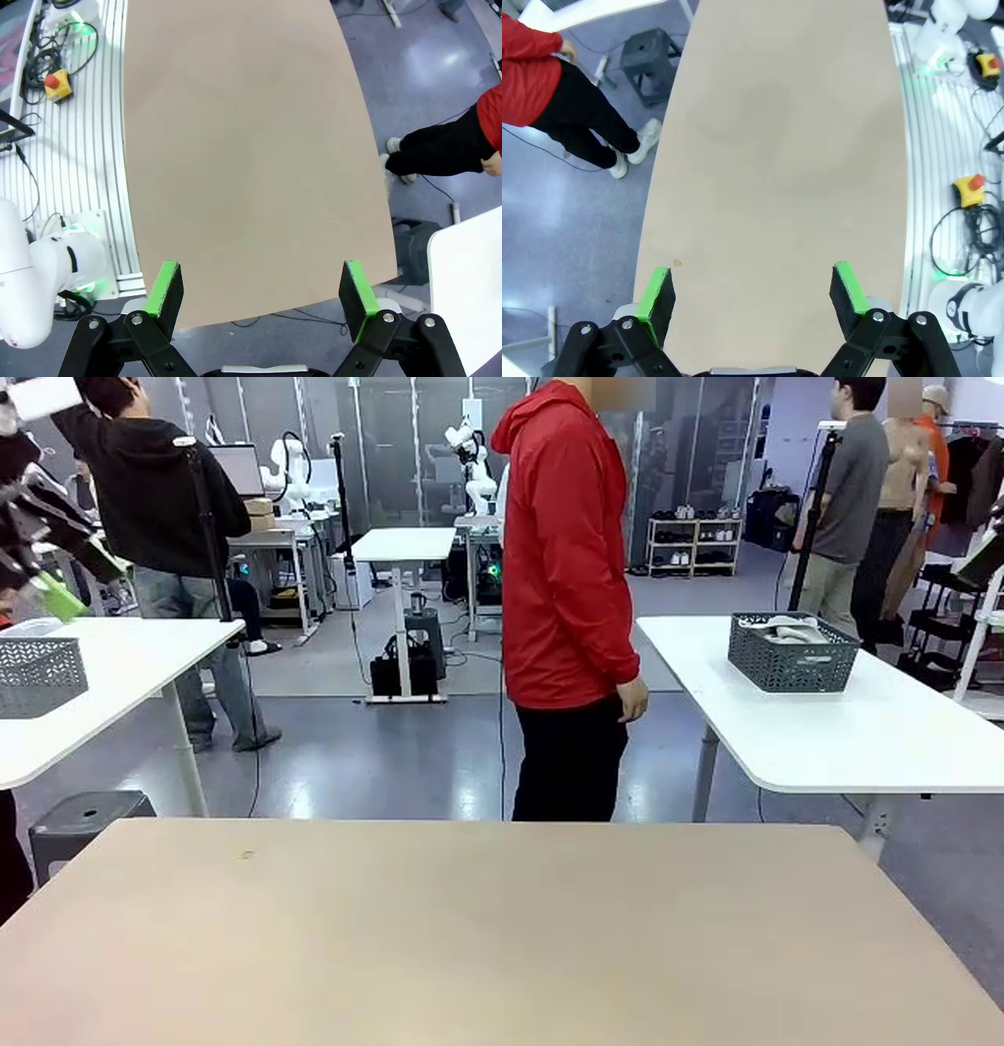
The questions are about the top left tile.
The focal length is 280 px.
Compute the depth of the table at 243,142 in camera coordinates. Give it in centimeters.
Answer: 62.5
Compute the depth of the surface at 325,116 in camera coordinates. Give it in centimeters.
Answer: 65.9
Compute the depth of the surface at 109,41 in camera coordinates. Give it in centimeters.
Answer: 74.1
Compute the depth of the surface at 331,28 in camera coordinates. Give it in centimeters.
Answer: 69.3
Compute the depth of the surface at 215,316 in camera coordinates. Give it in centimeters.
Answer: 57.8
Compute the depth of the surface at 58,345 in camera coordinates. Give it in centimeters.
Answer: 122.8
